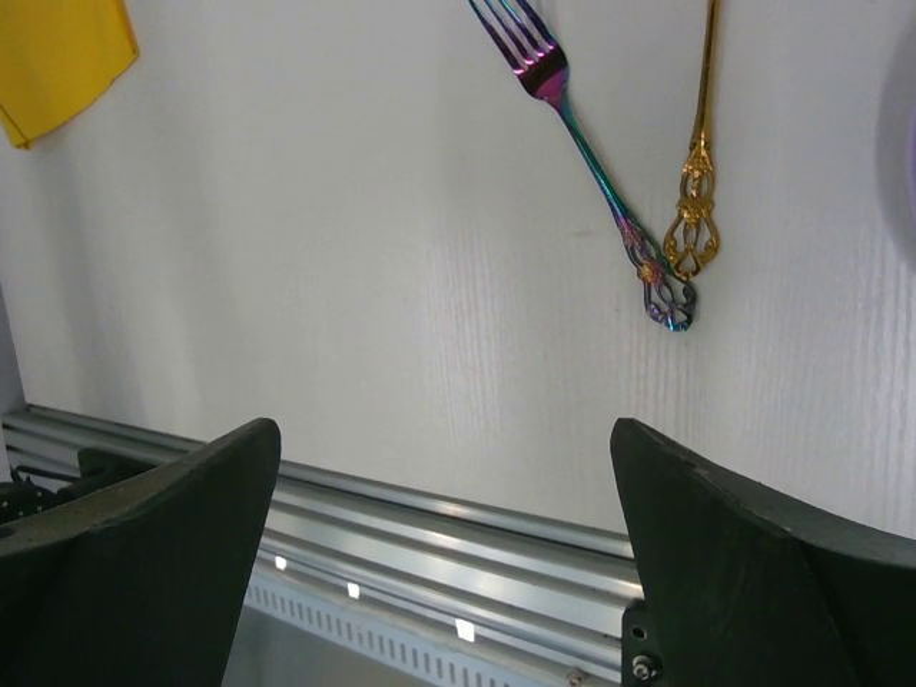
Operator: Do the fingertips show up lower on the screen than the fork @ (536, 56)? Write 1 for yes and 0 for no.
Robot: 1
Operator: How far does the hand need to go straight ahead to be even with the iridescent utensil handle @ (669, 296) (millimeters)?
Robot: 121
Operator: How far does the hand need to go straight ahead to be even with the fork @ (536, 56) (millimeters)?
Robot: 221
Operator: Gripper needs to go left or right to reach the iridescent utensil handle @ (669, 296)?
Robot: right
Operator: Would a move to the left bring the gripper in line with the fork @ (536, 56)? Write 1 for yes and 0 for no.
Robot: 0
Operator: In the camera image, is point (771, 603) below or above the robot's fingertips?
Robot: below
